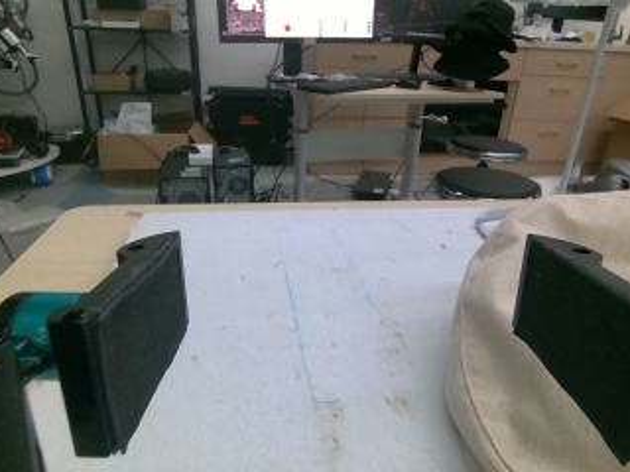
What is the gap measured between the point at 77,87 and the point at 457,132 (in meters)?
2.378

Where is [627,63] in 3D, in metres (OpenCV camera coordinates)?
(1.968, -1.088, 2.701)

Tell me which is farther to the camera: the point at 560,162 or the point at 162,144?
the point at 560,162

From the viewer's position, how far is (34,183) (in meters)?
2.331

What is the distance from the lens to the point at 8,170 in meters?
2.150

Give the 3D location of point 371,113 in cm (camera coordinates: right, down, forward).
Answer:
(34.6, -76.4, 265.6)

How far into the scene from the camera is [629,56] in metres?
2.681

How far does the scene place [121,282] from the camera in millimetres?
73

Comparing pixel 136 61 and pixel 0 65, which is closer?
pixel 0 65

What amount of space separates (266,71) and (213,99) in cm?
47.2

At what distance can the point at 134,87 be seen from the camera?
8.708 feet

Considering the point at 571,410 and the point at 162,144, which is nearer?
the point at 571,410

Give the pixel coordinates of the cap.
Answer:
[601,244]

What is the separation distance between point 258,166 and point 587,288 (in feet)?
9.235

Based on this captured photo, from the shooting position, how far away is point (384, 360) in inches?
9.48

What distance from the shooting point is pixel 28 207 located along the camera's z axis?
80.08 inches

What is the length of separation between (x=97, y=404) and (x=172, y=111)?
2969mm

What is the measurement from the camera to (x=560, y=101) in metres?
2.699
